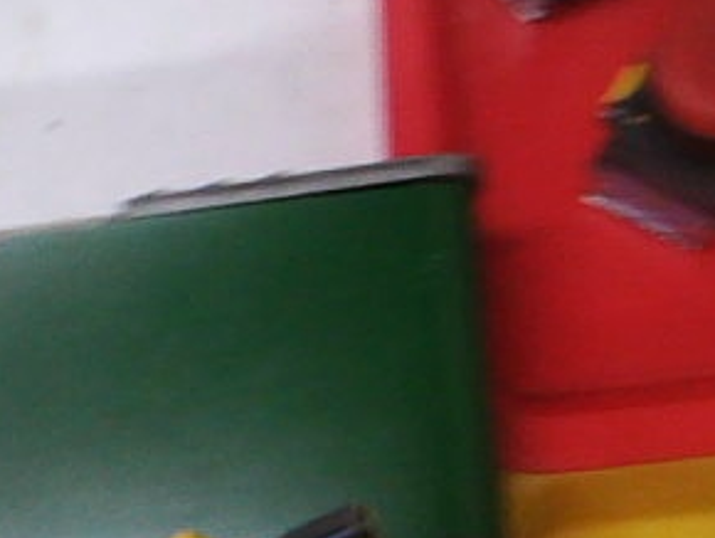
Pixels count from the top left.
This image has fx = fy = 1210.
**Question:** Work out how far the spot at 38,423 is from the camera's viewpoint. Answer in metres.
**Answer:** Looks like 0.254 metres.

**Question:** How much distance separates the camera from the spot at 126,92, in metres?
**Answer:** It's roughly 0.353 metres from the lens.

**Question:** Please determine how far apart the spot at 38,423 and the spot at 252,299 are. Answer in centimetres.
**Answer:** It comes to 5.3 centimetres.

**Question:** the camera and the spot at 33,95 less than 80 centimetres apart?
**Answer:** Yes

